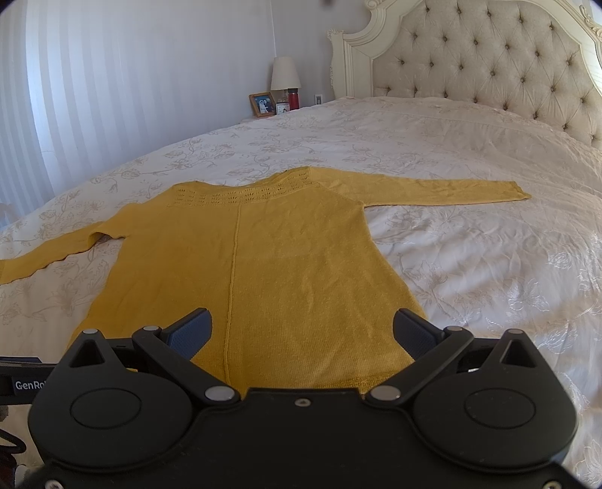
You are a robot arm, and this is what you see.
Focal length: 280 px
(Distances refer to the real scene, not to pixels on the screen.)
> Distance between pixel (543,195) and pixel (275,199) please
Around 59.8 cm, point to point.
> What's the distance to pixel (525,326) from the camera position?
Around 21.8 cm.
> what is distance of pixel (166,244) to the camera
Around 38.5 cm.
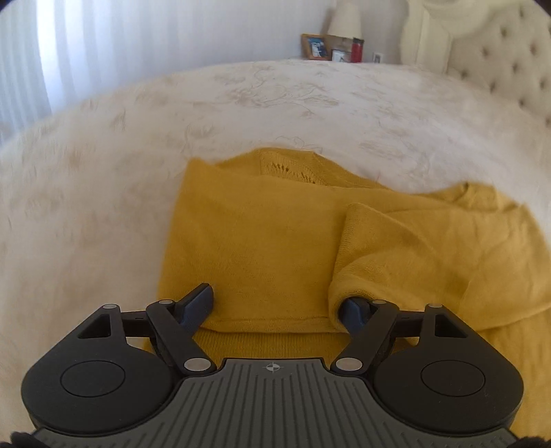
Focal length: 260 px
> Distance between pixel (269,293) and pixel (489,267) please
Around 19.7 cm, point to point.
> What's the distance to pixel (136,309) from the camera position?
Around 13.2 cm.
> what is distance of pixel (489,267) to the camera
Around 16.5 cm.
